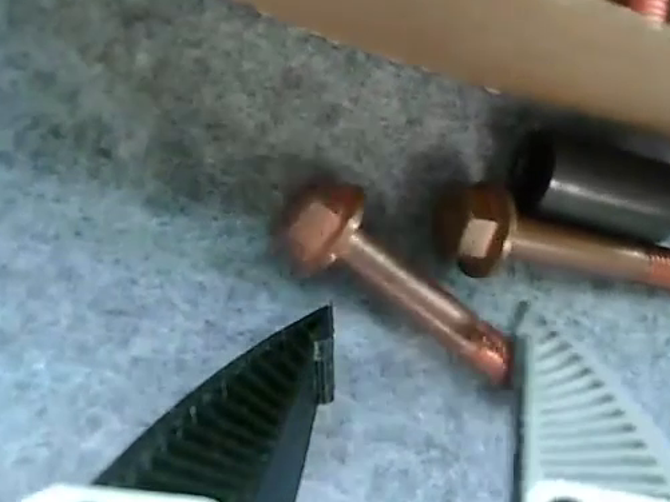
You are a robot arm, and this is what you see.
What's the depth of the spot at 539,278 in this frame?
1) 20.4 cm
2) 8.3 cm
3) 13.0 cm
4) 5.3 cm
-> 3)
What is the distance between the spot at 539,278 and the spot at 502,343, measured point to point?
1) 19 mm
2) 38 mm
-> 1)
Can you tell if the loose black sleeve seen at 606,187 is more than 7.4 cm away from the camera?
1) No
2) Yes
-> 2)
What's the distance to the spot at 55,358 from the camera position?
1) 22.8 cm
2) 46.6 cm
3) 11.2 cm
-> 3)
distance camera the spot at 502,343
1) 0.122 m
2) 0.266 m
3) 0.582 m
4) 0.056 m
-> 1)
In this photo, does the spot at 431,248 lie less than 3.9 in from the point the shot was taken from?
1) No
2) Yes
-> 1)
